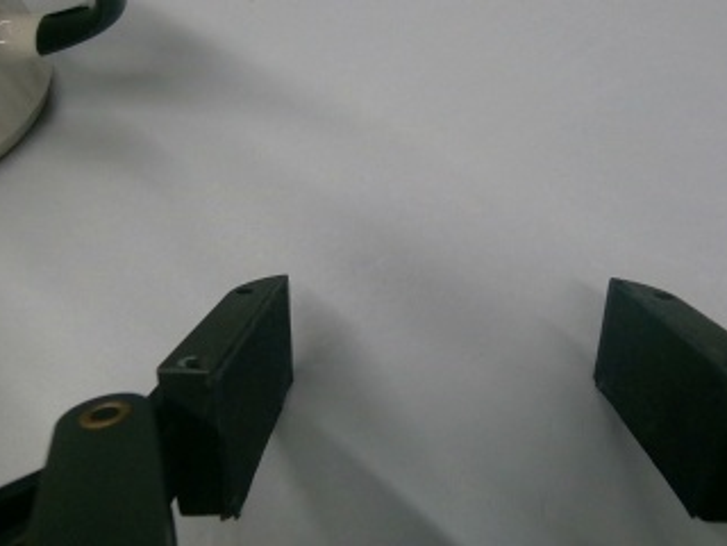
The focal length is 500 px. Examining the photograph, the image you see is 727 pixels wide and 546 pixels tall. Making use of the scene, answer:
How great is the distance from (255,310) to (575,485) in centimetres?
6.8

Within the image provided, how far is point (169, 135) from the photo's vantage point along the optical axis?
14.5 centimetres

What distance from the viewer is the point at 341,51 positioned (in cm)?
16.1

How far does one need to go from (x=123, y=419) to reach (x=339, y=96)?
11.7cm

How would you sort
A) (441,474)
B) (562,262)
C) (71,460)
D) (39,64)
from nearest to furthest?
(71,460) < (441,474) < (562,262) < (39,64)

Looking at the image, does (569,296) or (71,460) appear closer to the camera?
(71,460)

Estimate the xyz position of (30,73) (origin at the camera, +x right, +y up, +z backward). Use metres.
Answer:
(-0.090, 0.054, -0.139)

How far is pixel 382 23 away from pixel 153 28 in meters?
0.077

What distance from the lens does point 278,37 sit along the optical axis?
0.166m

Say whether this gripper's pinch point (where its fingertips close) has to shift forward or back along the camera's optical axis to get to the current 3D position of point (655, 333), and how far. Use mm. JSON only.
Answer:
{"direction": "back", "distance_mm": 39}

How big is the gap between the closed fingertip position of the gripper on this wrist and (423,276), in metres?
0.008

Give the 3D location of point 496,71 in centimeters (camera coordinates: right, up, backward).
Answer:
(4.2, 6.3, -15.2)

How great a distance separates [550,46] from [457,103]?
0.140 feet

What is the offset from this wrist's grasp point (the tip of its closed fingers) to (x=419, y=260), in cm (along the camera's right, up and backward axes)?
(-0.3, 1.0, -0.7)

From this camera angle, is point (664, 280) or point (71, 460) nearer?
point (71, 460)

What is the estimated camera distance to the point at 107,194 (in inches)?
5.30

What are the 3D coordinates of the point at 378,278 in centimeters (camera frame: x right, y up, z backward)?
(0.4, -0.1, -11.7)

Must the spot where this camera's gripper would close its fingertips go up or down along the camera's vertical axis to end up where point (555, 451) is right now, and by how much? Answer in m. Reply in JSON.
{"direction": "down", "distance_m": 0.029}

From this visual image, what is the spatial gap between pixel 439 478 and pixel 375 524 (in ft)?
0.047

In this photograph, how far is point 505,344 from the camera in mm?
106

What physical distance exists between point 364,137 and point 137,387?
8.6 centimetres

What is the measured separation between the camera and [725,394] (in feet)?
0.191

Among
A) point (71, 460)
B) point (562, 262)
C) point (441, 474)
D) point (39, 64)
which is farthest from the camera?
point (39, 64)

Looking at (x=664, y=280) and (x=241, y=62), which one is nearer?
(x=664, y=280)

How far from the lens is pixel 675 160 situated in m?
0.131

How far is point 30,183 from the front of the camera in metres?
0.138

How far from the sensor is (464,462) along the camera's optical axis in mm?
94
